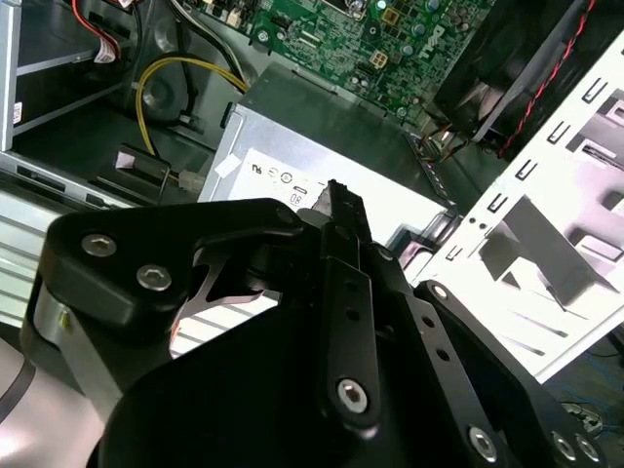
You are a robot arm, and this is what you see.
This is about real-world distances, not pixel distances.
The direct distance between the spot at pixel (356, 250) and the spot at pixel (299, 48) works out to 25.2 centimeters.
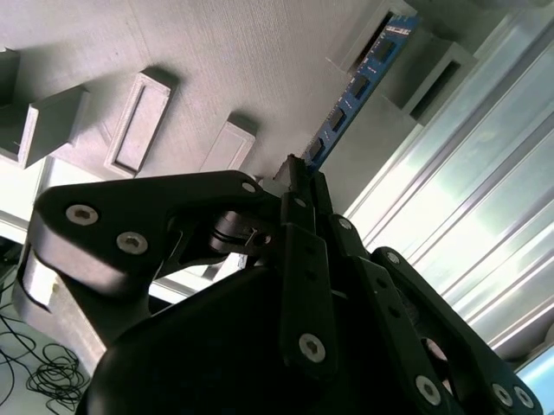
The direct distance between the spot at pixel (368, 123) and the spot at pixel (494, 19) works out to 7.4 centimeters.
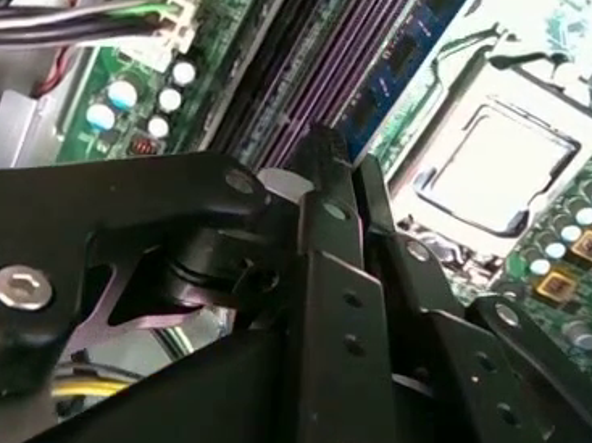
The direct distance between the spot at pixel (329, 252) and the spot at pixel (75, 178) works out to 4.4 centimeters.
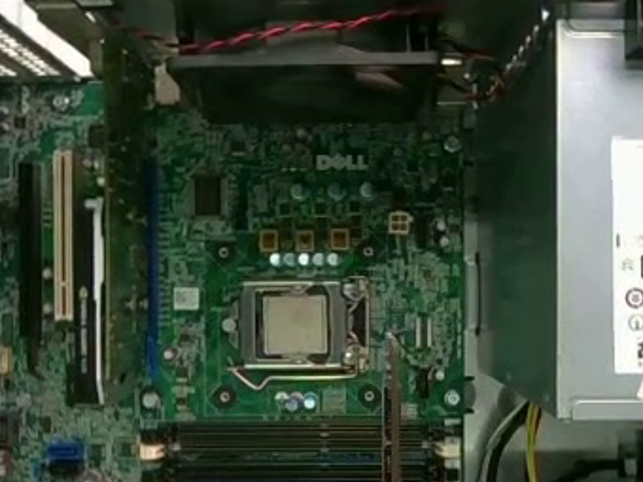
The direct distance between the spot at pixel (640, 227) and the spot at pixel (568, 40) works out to 6.7 centimeters.
